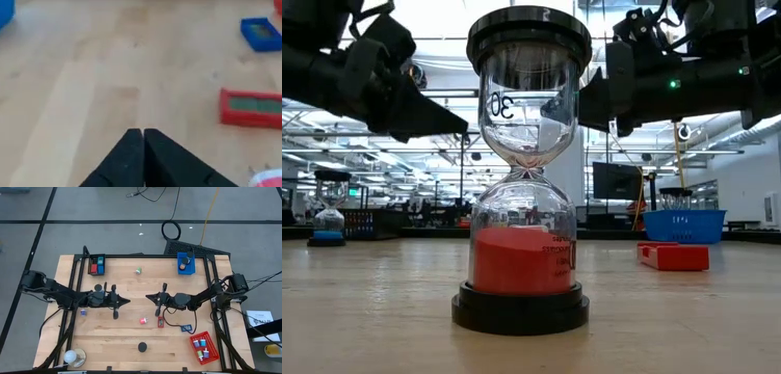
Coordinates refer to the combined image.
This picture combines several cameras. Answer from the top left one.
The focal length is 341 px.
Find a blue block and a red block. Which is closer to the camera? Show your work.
Blue block: pixel (261, 35), depth ≈ 41.3 cm
Red block: pixel (256, 108), depth ≈ 30.4 cm
Comparison: 30.4 < 41.3
Closer: red block
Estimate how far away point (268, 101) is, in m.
0.31
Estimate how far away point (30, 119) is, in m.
0.33
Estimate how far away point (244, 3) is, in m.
0.52
